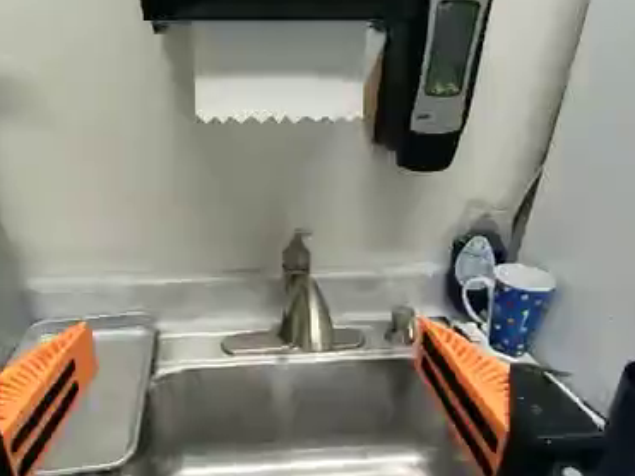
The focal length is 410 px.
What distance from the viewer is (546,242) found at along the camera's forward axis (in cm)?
71.0

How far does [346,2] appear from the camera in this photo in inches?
16.65

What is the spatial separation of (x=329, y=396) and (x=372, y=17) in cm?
58.5

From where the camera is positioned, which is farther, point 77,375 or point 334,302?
point 334,302

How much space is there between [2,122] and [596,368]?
3.094ft

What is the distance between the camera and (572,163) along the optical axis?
26.20 inches

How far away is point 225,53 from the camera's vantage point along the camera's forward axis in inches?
17.61

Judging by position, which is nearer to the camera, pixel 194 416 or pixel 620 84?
pixel 620 84

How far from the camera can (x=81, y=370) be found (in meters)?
0.156

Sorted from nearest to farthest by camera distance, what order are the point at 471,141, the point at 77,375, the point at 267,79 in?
the point at 77,375
the point at 267,79
the point at 471,141

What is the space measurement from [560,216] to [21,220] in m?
0.877

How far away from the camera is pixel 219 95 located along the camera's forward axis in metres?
0.459

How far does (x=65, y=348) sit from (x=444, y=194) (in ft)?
2.454

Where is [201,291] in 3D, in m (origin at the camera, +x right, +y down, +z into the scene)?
(-0.222, 0.104, 0.756)

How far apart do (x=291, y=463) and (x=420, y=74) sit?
660mm

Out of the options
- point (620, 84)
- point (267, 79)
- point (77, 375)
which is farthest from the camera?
point (620, 84)

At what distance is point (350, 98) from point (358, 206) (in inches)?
11.96

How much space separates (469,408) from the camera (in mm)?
147

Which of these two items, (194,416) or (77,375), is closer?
(77,375)

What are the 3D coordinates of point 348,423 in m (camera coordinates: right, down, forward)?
(0.052, 0.332, 0.747)

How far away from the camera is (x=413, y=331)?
2.525 ft

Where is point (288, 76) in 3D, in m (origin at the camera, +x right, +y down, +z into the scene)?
(-0.035, -0.188, 0.475)

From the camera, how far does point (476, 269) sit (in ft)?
2.512
